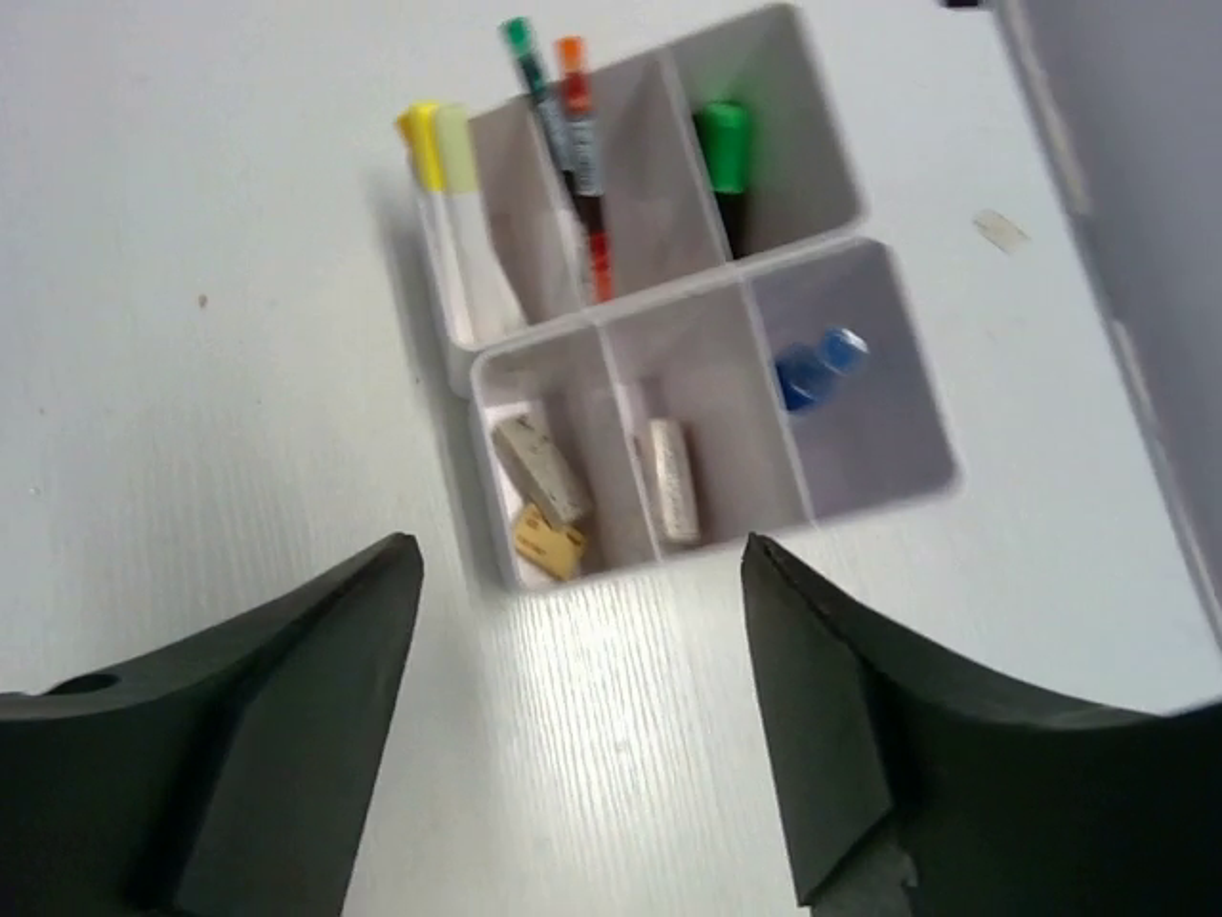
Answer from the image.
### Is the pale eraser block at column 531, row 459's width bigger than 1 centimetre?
Yes

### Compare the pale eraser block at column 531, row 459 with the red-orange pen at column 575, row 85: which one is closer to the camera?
The red-orange pen

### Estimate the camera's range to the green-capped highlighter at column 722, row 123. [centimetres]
31.4 centimetres

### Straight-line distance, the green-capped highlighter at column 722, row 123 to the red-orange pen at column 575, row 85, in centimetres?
6.8 centimetres

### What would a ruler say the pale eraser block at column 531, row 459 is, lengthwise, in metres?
0.058 metres

